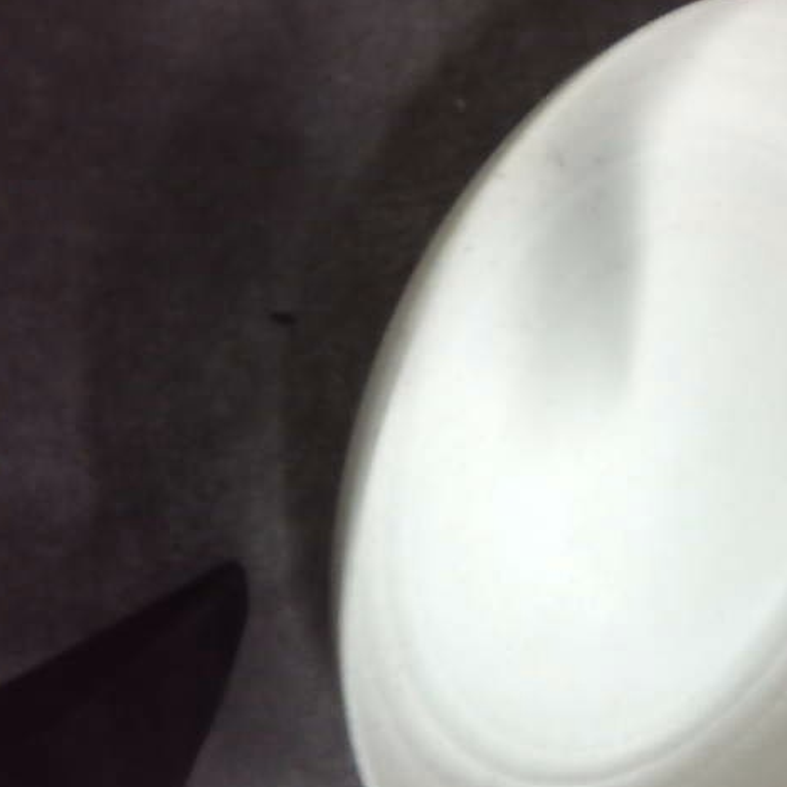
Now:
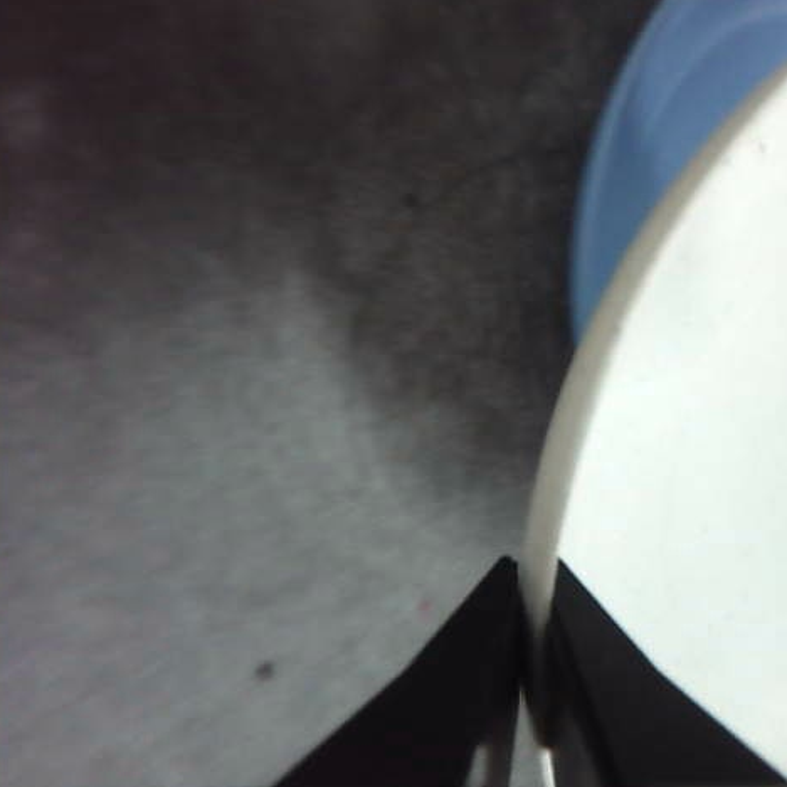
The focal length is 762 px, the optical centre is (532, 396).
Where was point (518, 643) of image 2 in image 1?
on the gripper
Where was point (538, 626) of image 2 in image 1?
on the gripper
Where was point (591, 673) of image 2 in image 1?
on the gripper
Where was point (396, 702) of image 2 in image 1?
on the gripper
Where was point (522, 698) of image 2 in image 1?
on the gripper
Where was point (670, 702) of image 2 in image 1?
on the gripper
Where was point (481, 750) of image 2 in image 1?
on the gripper
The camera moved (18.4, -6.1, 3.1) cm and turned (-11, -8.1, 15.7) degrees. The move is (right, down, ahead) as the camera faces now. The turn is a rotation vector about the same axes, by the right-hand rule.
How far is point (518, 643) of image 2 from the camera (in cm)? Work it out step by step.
In image 1: it moves with the camera, so can't triangulate
Depth by eye ≈ 10.8 cm
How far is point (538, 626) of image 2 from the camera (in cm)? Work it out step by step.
In image 1: it moves with the camera, so can't triangulate
Depth by eye ≈ 10.4 cm
